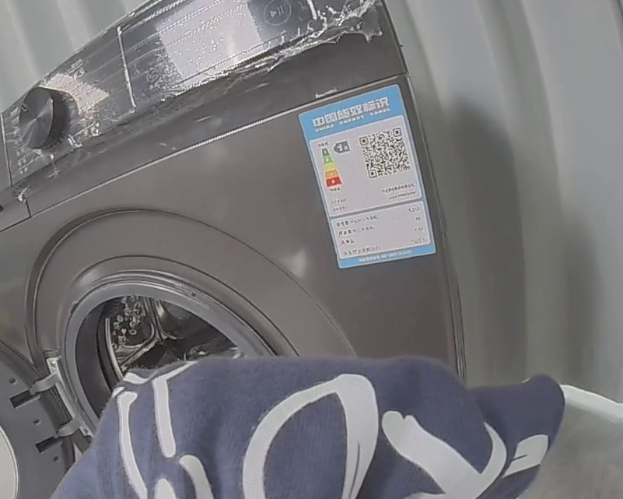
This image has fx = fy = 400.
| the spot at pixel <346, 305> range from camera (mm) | 305 |
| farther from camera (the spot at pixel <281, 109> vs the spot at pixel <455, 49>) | spot at pixel <455, 49> |
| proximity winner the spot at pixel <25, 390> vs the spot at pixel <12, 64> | spot at pixel <25, 390> |
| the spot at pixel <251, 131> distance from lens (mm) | 279 |
